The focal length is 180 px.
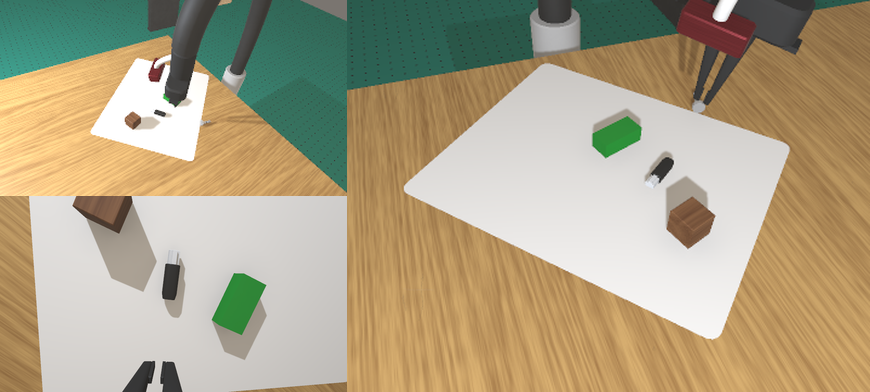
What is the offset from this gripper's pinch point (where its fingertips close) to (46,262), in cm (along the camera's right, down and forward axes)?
(-11.9, -7.9, 6.4)

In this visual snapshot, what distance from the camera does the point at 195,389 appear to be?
8.92 inches

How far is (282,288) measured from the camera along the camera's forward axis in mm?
228

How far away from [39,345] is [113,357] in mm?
78

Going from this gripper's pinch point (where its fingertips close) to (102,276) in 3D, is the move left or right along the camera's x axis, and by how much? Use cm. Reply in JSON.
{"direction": "left", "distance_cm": 6.6}

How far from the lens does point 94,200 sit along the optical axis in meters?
0.151

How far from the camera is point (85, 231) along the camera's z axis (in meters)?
0.185

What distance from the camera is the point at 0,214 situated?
173 millimetres

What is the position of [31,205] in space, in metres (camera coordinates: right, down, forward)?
(-0.138, -0.086, 0.175)

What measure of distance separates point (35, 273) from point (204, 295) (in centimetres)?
18.1

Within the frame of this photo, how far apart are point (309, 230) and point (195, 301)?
0.168 metres

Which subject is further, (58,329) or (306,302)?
(306,302)

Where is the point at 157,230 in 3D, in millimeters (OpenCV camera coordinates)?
(-17, -69, 196)

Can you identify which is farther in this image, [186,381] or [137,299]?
[186,381]

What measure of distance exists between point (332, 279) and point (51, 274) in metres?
0.338

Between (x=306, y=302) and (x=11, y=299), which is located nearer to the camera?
(x=11, y=299)

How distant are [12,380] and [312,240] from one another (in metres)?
0.383

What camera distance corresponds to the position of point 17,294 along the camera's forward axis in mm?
183

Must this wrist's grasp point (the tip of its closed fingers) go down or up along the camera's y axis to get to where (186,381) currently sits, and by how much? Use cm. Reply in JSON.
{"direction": "down", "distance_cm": 6.2}

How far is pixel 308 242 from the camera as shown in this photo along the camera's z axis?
225 millimetres

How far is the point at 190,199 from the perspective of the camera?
0.197m

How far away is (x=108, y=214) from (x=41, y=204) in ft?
0.261

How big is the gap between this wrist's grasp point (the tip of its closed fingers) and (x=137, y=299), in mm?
97

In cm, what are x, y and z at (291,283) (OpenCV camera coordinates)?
(15.0, -1.3, 22.9)

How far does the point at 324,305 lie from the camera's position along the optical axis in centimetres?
24.0
